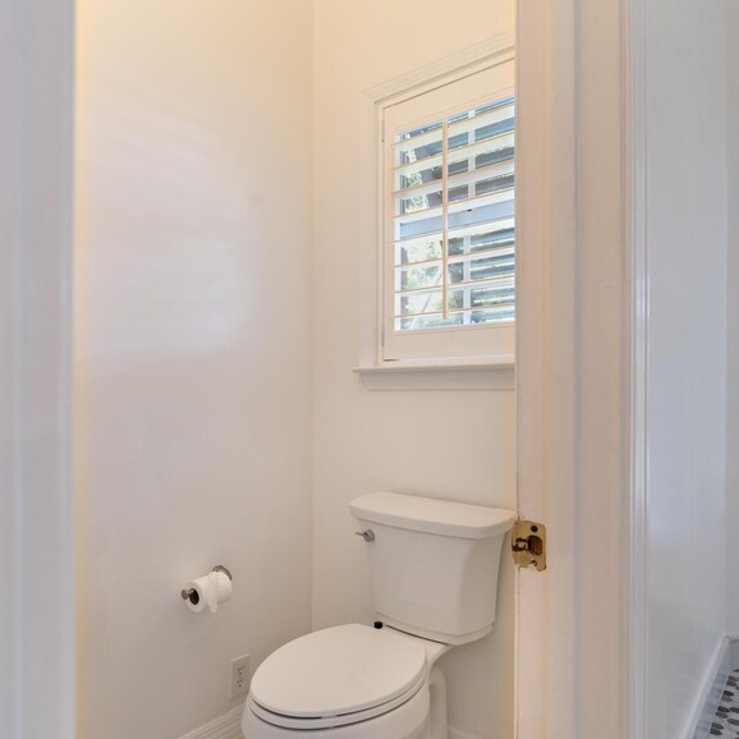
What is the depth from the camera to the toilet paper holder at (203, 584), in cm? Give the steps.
Edge pixels: (184, 602), (230, 571)
Actual size parallel to the image plane ≈ 15.5 cm
Size in the image = √((230 - 184)² + (602 - 571)²) = 55 px
Focal length ≈ 560 px
Distance = focal length · actual size / size in the image = 560 · 15.5 / 55 = 157.8 cm
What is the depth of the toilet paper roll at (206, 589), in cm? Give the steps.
Edge pixels: (186, 605), (231, 574)
Actual size parallel to the image plane ≈ 15.3 cm
Size in the image = √((231 - 186)² + (605 - 574)²) = 55 px
Distance = focal length · actual size / size in the image = 560 · 15.3 / 55 = 155.8 cm
